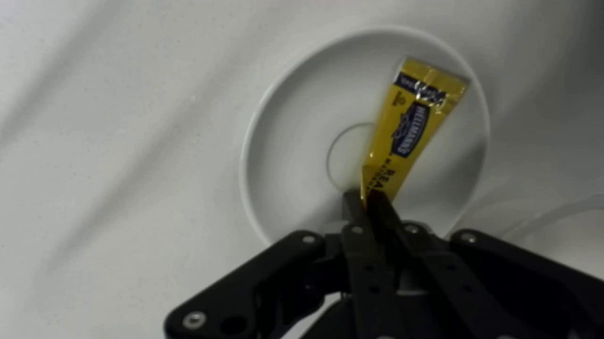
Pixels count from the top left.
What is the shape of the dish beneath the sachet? Round
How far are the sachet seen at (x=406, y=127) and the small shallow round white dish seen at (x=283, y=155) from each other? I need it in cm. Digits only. 6
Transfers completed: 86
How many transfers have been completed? A total of 86 transfers have been completed.
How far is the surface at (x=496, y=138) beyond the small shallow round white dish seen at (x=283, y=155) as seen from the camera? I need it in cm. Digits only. 3
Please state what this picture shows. The picture shows a black gripper at a yellow Hellmann's mayonnaise sachet over a white dish.
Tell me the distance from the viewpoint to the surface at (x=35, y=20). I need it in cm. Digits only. 13
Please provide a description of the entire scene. A white dish rests on a pale surface marked by soft shadows, with a yellow Hellmann's sachet above it. A black mechanical gripper with visible screws extends from the lower edge towards the sachet. Part of another pale object with a curved rim is visible at the right.
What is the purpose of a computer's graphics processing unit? A graphics processing unit performs the calculations needed to render images and can carry out many operations in parallel.
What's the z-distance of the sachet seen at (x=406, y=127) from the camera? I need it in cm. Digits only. 16
